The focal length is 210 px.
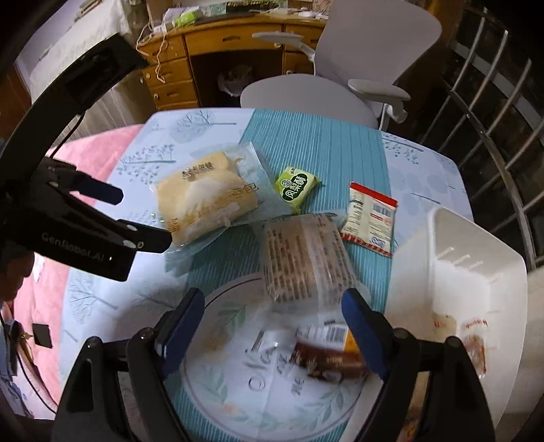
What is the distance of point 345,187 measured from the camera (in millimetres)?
259

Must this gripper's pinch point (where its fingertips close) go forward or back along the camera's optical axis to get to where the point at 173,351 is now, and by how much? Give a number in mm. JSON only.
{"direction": "back", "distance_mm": 59}

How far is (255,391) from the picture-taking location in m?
0.163

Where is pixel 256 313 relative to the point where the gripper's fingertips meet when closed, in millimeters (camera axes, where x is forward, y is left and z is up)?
(66, 17, -43)

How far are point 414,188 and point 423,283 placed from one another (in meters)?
0.193

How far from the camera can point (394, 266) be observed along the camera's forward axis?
20.9 centimetres

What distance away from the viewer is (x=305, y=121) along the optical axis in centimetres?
31.3

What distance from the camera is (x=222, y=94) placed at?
3.974 ft

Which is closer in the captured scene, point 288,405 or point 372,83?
point 288,405

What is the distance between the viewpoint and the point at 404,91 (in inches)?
15.27

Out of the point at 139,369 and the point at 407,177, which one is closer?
the point at 139,369

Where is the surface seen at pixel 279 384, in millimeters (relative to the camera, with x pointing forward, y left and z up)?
(167, -7, -149)

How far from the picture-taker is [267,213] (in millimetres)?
210

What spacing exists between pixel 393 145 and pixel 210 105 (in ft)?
4.253

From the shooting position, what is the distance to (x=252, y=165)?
22.3cm

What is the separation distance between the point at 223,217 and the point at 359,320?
15.3 centimetres

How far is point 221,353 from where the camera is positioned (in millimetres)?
179

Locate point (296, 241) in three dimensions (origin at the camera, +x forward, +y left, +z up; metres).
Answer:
(0.175, -0.020, -0.006)

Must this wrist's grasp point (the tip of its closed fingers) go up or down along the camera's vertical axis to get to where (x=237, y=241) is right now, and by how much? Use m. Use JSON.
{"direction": "up", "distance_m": 0.028}

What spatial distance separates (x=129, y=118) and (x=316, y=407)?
160.7 cm

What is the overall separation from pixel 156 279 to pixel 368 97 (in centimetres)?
54.6

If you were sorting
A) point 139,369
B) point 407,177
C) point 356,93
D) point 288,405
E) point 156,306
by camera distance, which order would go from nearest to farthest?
point 139,369 < point 288,405 < point 156,306 < point 407,177 < point 356,93

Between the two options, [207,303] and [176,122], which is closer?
[207,303]

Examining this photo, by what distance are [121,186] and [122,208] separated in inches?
1.89

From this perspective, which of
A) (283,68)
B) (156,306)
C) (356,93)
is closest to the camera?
(156,306)

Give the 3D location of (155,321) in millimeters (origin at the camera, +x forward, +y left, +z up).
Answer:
(189, 130, -96)

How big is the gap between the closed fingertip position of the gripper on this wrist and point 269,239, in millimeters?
59
